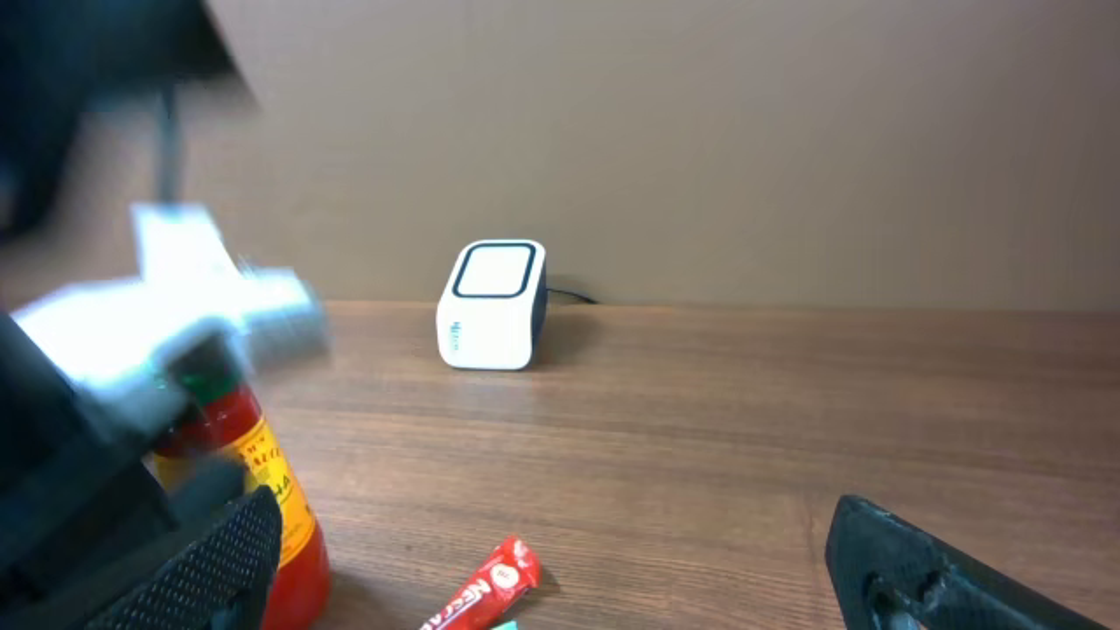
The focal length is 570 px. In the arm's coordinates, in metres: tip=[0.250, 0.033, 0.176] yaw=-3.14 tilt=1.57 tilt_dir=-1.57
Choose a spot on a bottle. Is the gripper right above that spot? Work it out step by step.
Bottle: at (231, 429)
Spot straight below the gripper: below the image
Offset right in the image ≈ -0.146 m
Offset up in the image ≈ 0.127 m
Image right, in the arm's axes = (cos(yaw), sin(yaw)) = (cos(-3.14), sin(-3.14)) = (-1.000, -0.002)
Image up, in the arm's axes = (-sin(yaw), cos(yaw)) = (0.002, -1.000)
Move = offset right · image right + offset up · image up = -0.146 · (-1.000, -0.002) + 0.127 · (0.002, -1.000) = (0.146, -0.127) m
Goal = tip + move = (0.250, 0.033) + (0.146, -0.127) = (0.396, -0.094) m
Length of the move = √(0.146² + (-0.127)²) = 0.194 m
Lined up (within 0.02 m)? 0.194 ≥ 0.02, so no
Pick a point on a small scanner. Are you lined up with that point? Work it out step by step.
Small scanner: at (496, 291)
Spot straight below the gripper: below the image
Offset right in the image ≈ -0.066 m
Offset up in the image ≈ 0.415 m
Image right, in the arm's axes = (cos(yaw), sin(yaw)) = (cos(-3.14), sin(-3.14)) = (-1.000, -0.002)
Image up, in the arm's axes = (-sin(yaw), cos(yaw)) = (0.002, -1.000)
Move = offset right · image right + offset up · image up = -0.066 · (-1.000, -0.002) + 0.415 · (0.002, -1.000) = (0.067, -0.415) m
Goal = tip + move = (0.250, 0.033) + (0.067, -0.415) = (0.317, -0.382) m
Length of the move = √(0.067² + (-0.415)²) = 0.420 m
Lined up (within 0.02 m)? 0.420 ≥ 0.02, so no
